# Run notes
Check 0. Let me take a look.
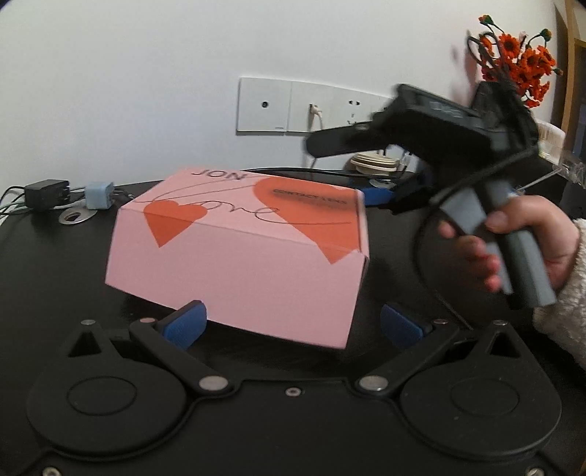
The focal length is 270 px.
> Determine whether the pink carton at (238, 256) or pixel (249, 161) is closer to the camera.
pink carton at (238, 256)
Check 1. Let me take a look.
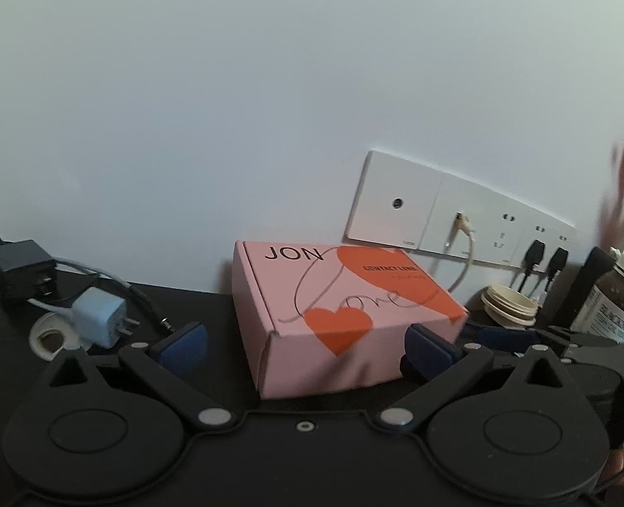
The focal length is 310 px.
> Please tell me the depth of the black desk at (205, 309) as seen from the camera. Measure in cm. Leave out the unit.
26.3
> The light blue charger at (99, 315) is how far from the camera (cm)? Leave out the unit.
17.0
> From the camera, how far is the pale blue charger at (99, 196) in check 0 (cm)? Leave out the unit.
27.0
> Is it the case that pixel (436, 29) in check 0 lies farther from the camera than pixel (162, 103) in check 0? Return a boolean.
True
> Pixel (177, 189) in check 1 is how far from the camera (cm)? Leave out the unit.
25.8
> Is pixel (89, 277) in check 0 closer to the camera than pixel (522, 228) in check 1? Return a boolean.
True
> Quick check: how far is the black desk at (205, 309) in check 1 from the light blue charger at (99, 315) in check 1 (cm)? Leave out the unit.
10.5
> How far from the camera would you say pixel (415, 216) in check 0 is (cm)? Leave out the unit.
37.4
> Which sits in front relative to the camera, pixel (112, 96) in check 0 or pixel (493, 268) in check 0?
pixel (493, 268) in check 0
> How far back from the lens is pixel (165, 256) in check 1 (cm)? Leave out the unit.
28.3
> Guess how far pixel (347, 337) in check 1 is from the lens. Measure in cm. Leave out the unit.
19.0
